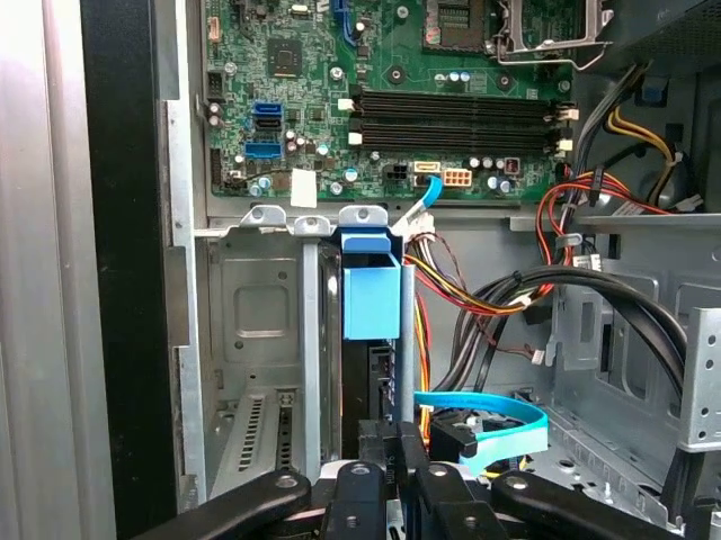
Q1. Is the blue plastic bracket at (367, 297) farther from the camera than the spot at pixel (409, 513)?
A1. Yes.

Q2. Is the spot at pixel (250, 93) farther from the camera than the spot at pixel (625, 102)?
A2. No.

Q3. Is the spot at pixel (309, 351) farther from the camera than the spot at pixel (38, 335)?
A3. No.

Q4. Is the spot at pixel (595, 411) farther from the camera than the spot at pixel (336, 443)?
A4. Yes.

